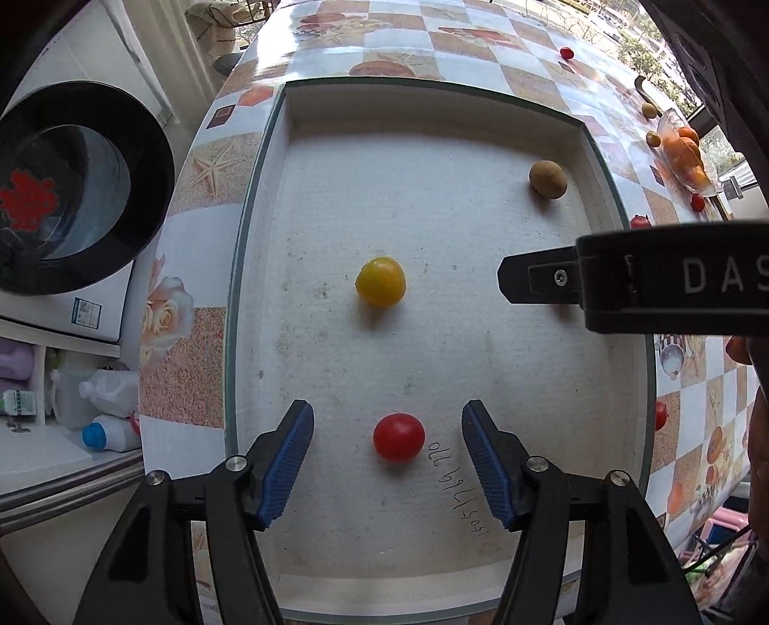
Question: how far and which way, in camera directions (left/right, up/down, forward/back), is the shallow white tray at pixel x=415, y=172 from the red tomato at pixel x=399, y=435? Use mm. Positive means right and up and forward.
Answer: (11, 135, 40)

Question: If the shallow white tray at pixel x=415, y=172 were slid to the yellow tomato at pixel x=380, y=283, which way would it move in the image, down or up?
Answer: down

Question: Looking at the gripper camera image, is the yellow tomato at pixel x=380, y=283 wider than 9 mm?
Answer: yes

Question: Which way along the image's horizontal axis does the brown fruit at pixel x=548, y=181 need to go to meet the shallow white tray at pixel x=415, y=172? Reply with left or right.
Answer: left

Question: Someone wants to drag the yellow tomato at pixel x=380, y=283 to the brown fruit at pixel x=548, y=181. Do they drag it right or left in the picture?
Answer: right

